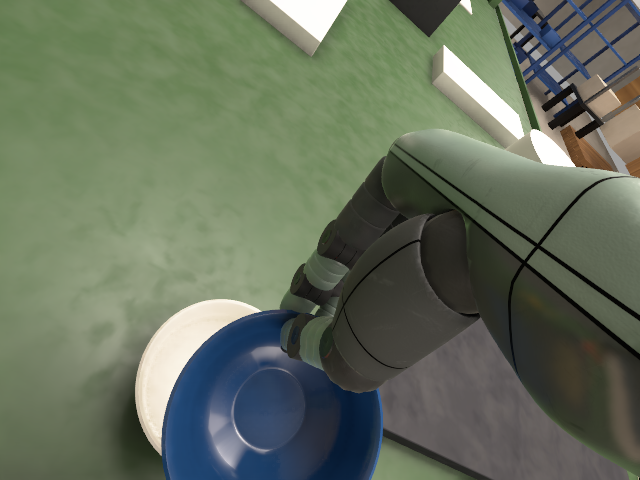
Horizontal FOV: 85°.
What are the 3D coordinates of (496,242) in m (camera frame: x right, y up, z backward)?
(0.038, -0.001, -0.075)

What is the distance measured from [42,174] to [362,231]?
0.359 metres

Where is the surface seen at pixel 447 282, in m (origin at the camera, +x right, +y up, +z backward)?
(0.032, -0.011, -0.088)

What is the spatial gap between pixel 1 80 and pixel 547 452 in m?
0.866

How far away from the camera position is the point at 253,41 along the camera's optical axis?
671mm

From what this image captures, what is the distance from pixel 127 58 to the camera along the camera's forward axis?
0.482 meters

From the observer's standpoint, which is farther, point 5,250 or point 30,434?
point 5,250

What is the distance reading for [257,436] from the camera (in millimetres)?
208

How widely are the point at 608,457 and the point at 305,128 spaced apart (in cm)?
62.2

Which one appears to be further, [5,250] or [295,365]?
[5,250]

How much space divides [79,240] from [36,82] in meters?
0.203

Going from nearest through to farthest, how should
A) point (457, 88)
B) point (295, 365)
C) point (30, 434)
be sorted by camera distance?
point (295, 365), point (30, 434), point (457, 88)

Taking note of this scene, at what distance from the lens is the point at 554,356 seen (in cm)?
6.3

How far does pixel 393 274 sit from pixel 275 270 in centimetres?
36.6

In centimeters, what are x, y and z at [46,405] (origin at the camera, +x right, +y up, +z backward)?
(-21.4, -13.0, -27.4)

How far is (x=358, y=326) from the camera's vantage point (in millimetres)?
107

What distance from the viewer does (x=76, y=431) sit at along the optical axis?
27.7cm

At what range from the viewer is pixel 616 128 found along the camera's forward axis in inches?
210.49

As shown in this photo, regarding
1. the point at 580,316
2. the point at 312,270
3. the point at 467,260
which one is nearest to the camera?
the point at 580,316

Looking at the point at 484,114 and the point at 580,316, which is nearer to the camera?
the point at 580,316

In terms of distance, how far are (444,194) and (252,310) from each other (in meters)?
0.276

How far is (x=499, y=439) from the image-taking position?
495 millimetres

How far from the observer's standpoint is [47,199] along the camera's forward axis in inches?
13.54
